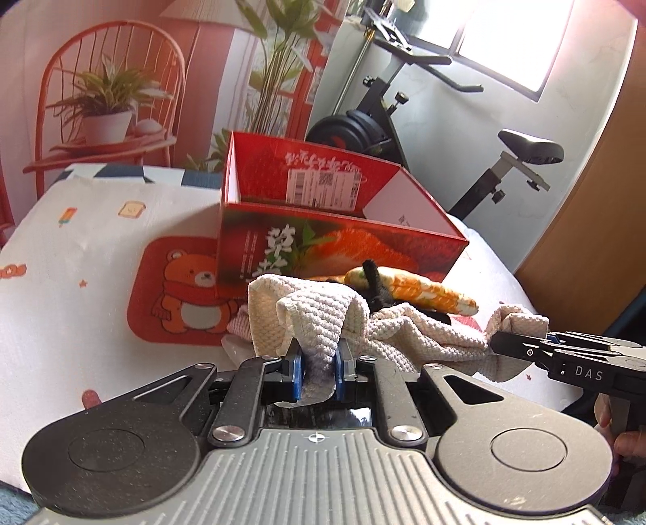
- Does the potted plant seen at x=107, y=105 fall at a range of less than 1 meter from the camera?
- Yes.
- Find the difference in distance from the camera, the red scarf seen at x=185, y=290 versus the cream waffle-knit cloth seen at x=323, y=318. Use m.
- 0.201 meters.
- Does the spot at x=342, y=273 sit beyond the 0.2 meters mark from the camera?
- Yes.
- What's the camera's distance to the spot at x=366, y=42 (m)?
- 1.233 meters.
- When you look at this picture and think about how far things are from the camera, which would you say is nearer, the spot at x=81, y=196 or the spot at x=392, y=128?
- The spot at x=81, y=196.
